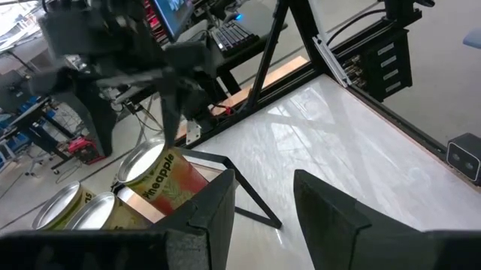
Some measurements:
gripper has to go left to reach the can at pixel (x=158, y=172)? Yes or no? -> Yes
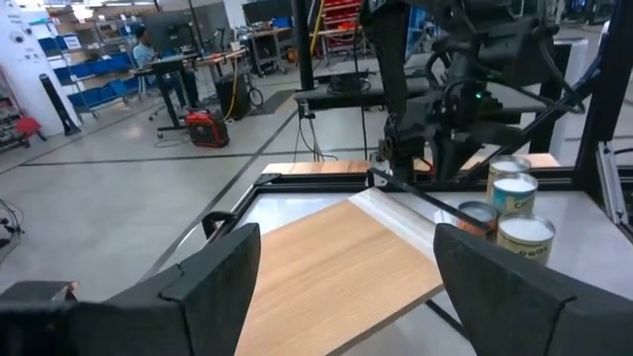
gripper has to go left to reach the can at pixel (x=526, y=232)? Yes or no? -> No
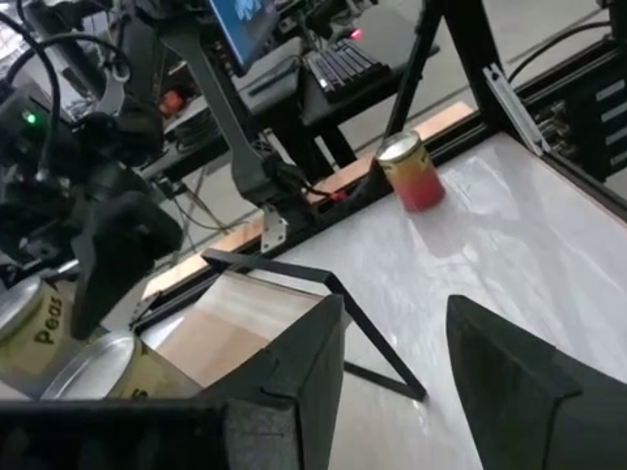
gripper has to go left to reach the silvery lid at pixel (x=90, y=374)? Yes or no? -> Yes
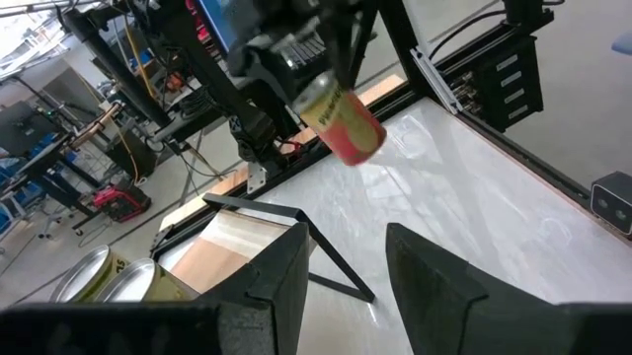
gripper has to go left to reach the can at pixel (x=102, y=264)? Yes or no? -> Yes
